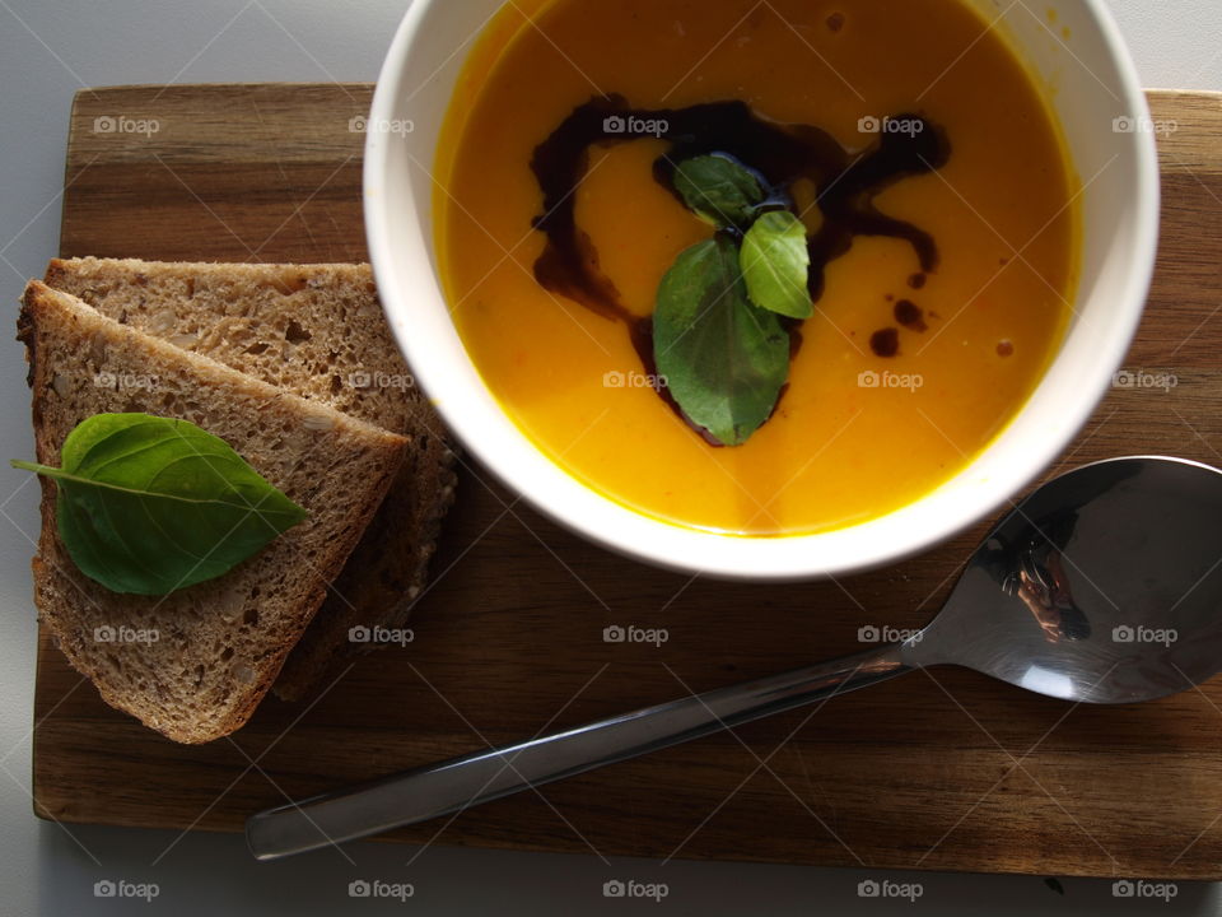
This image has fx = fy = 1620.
the basil leaf in soup at (x=717, y=344) measured length (m): 0.03
breadth of the basil sprig at (x=161, y=503) (m): 0.03
the basil leaf in soup at (x=717, y=344) grasp width (m): 0.02
the basil sprig at (x=161, y=503) tip-to-tip length (m): 0.05
the spoon handle camera distance (m): 0.31
